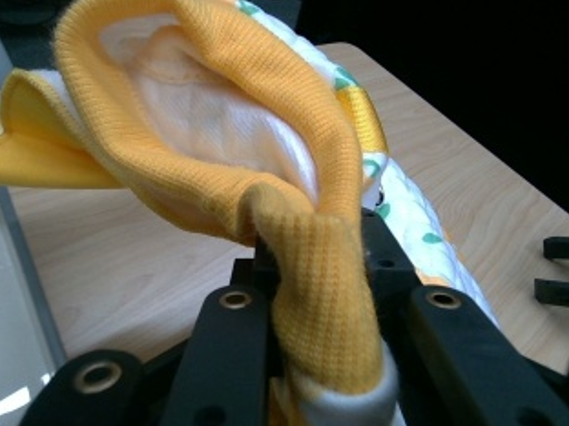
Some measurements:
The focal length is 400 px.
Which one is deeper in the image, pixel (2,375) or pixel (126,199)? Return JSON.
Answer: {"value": "pixel (126,199)"}
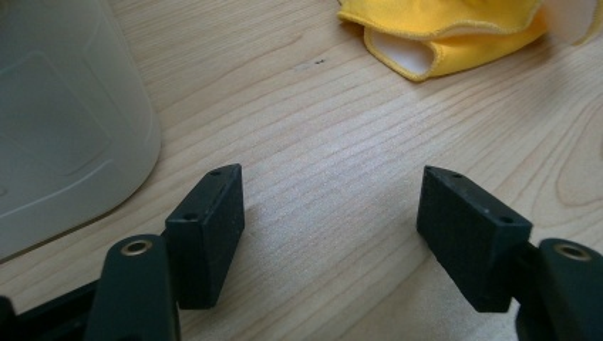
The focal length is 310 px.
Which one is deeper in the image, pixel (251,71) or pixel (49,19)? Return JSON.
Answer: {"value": "pixel (251,71)"}
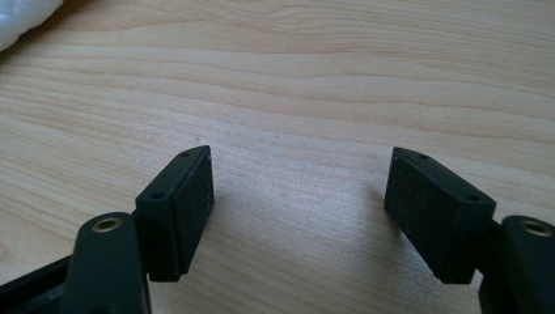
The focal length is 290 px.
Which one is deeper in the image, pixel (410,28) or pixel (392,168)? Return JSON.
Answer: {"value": "pixel (410,28)"}
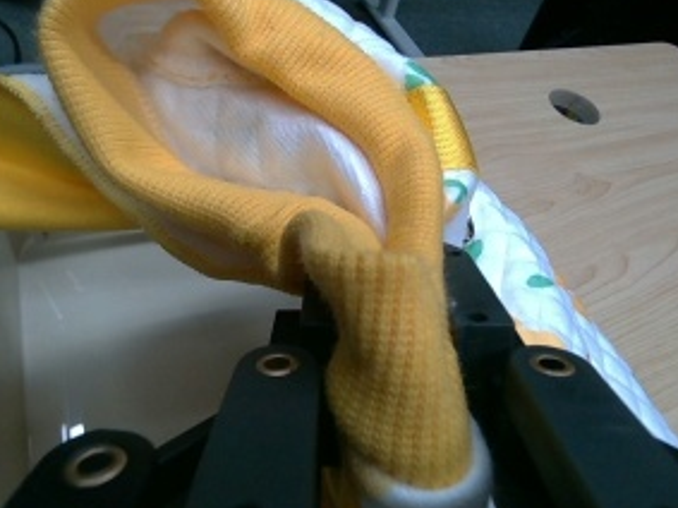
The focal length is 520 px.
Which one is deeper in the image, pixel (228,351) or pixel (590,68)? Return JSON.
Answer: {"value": "pixel (590,68)"}
